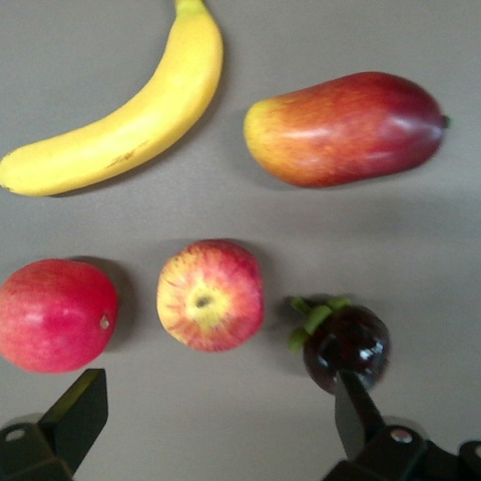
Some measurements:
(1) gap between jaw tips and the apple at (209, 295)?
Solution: I estimate 7.5 cm.
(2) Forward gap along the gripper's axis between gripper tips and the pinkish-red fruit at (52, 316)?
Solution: About 6.7 cm along the axis.
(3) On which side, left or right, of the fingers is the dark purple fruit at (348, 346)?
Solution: I'd say right.
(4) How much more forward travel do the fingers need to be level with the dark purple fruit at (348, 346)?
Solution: Estimated 7.8 cm.
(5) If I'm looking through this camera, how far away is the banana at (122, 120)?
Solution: The camera is 24.4 cm from the banana at (122, 120).
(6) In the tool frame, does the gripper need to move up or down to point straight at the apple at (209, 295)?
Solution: In the gripper's frame, the vertical direction toward the apple at (209, 295) is up.
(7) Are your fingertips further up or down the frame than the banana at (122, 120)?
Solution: The fingertips are further down in the frame.
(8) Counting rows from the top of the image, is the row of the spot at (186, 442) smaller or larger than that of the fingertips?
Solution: The row number is larger for the spot at (186, 442).
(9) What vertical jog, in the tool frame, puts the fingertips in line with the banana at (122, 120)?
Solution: The up/down offset of the banana at (122, 120) from the tool axis, in the gripper frame, is 13.3 cm up.
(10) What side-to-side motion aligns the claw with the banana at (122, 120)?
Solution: From here, 6.7 cm to the left.
